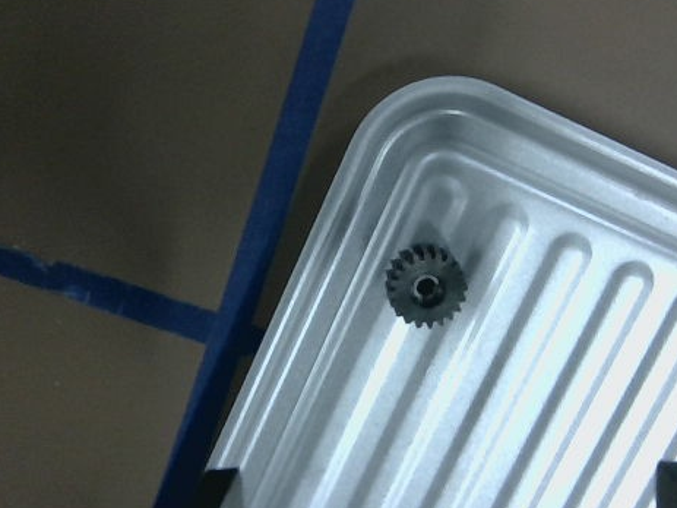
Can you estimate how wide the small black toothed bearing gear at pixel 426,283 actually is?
2.1 cm
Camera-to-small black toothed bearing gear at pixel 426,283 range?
18.9 cm
